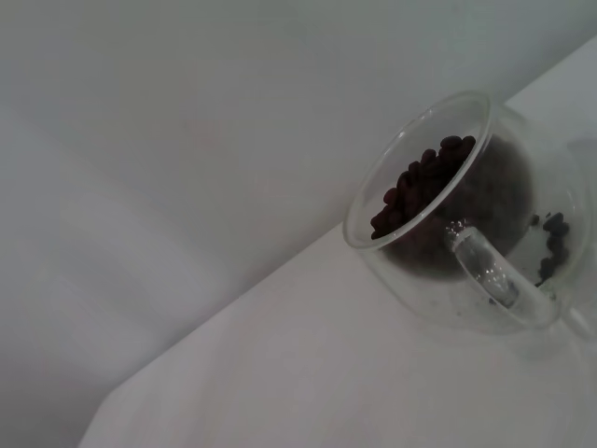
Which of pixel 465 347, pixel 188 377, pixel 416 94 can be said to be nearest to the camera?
pixel 465 347

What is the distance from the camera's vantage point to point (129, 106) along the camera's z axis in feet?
1.398

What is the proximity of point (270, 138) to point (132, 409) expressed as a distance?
0.384m

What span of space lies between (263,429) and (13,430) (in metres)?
0.539

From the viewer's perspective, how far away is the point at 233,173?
0.468 m

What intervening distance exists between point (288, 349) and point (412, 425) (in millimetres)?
164

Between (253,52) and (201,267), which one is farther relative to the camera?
(201,267)

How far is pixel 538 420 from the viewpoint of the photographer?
0.242 meters

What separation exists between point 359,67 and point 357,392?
0.719 feet

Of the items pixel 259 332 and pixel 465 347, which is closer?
pixel 465 347

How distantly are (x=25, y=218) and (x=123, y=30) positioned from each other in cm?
21.8

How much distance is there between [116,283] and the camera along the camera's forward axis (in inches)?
22.39

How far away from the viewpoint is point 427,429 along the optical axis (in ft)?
0.932

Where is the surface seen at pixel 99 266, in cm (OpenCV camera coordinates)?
(-19.9, 4.0, 55.0)

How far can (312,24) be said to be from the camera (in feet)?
1.242

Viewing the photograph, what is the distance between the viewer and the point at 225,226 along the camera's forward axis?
51.0cm

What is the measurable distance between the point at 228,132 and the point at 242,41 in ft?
0.249

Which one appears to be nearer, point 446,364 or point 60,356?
point 446,364

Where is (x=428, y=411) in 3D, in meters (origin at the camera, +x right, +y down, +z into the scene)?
(0.063, 0.095, 0.291)

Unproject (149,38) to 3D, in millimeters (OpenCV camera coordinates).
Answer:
(-105, -127, 386)

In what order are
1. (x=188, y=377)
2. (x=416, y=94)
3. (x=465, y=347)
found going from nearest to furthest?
(x=465, y=347)
(x=416, y=94)
(x=188, y=377)

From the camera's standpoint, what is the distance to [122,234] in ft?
1.710

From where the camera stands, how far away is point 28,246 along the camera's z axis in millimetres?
532
